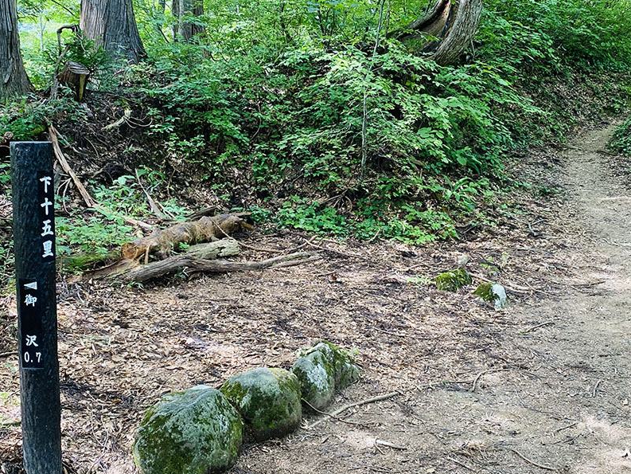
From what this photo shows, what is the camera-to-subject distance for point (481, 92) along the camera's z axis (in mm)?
9645

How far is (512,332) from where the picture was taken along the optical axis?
5008 millimetres

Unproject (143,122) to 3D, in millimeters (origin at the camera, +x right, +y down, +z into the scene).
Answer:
(-2486, -1657, 7863)

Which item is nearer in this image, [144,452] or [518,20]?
[144,452]

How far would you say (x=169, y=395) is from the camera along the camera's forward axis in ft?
10.0

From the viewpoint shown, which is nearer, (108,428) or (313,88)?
(108,428)

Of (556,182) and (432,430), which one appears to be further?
(556,182)

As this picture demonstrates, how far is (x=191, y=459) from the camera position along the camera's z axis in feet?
9.23

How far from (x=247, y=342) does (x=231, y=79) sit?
5491 millimetres

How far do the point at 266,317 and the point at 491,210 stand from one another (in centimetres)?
484

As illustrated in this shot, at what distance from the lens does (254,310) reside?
16.5 ft

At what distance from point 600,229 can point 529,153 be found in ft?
12.2

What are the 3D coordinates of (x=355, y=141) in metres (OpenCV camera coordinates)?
(0.60, -1.44, 8.15)

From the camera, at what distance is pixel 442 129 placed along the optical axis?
28.0 feet

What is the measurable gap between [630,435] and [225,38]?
346 inches

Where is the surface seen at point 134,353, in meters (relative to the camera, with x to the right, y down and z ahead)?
(-1.33, 0.86, 4.00)

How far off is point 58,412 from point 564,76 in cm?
1556

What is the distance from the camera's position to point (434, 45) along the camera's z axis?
9.47m

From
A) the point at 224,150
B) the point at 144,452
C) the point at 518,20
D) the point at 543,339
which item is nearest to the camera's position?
the point at 144,452

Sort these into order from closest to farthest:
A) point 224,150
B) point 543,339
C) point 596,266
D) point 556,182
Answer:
point 543,339 < point 596,266 < point 224,150 < point 556,182

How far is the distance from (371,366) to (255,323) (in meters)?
1.12

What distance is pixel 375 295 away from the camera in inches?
221

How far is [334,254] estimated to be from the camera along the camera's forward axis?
22.1 ft
